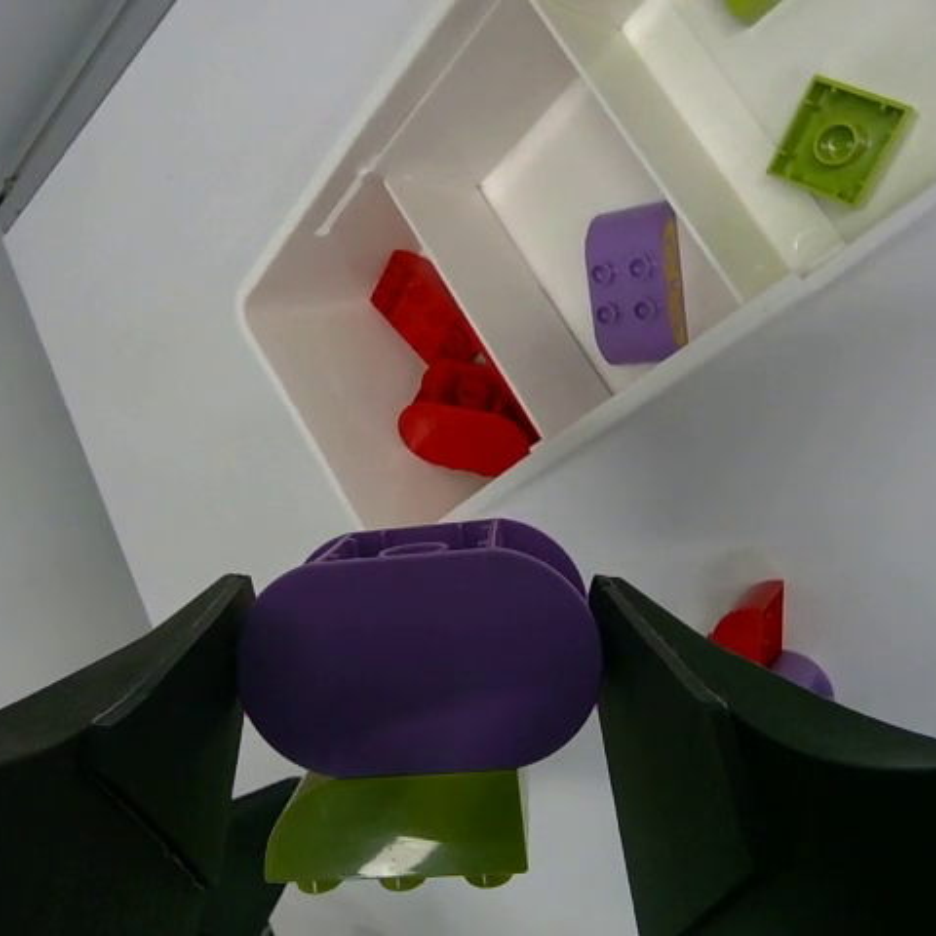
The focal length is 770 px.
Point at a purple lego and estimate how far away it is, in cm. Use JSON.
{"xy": [632, 244], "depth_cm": 29.4}
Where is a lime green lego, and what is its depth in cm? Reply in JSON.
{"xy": [845, 131], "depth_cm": 24.5}
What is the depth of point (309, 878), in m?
0.13
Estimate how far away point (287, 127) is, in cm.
42.4
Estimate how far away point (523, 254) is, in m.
0.34
